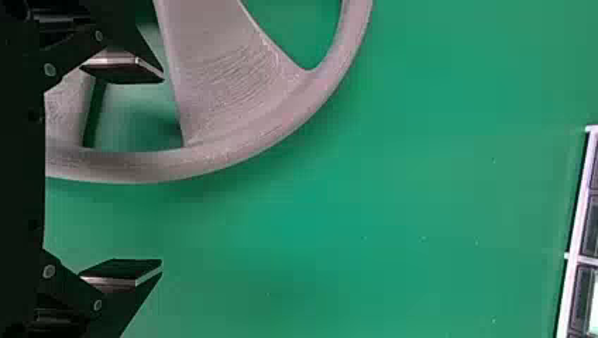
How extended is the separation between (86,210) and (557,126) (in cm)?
46.6

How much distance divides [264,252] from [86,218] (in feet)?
0.368

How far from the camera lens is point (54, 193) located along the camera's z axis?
0.173 metres

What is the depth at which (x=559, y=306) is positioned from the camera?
1.146 ft

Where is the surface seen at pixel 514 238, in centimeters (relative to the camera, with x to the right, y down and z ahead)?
(22.9, 7.2, 32.3)

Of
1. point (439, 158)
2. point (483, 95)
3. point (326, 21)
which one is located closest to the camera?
point (326, 21)

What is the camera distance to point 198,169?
16.5 centimetres

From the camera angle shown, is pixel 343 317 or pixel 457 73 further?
pixel 457 73

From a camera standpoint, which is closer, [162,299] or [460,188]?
[162,299]

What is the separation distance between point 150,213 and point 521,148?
36.3 cm

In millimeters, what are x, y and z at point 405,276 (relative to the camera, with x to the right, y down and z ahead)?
(92, 92, 267)

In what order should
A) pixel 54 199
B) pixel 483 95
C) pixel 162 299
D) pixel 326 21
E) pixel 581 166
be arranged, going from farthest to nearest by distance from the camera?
pixel 581 166 > pixel 483 95 > pixel 326 21 > pixel 162 299 > pixel 54 199

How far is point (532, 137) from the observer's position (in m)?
0.333

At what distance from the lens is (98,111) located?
179 mm

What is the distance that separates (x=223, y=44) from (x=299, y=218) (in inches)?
5.16

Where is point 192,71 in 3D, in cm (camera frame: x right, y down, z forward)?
(-6.7, -6.3, 18.8)

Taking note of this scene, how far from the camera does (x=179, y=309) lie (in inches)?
7.76

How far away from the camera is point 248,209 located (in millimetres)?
214

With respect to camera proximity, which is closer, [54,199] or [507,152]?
[54,199]

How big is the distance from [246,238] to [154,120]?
0.322ft

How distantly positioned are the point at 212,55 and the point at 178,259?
0.133 metres

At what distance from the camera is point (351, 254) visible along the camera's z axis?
24.5cm

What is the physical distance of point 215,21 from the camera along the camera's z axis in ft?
0.626
